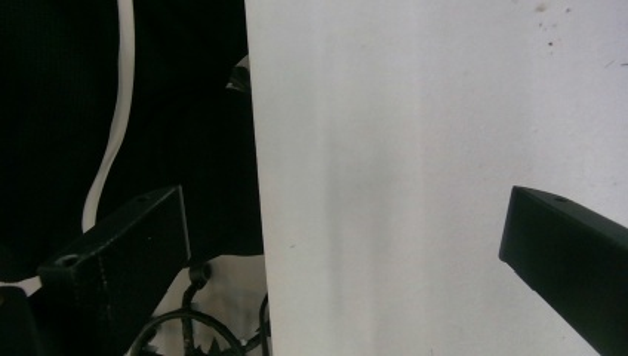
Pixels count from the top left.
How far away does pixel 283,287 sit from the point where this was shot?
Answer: It's about 0.215 m away.
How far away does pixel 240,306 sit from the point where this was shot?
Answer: It's about 0.830 m away.
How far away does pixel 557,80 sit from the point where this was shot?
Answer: It's about 0.189 m away.
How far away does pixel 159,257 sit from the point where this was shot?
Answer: It's about 0.078 m away.
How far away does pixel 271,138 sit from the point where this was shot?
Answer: It's about 0.218 m away.
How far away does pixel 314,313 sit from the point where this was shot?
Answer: It's about 0.211 m away.
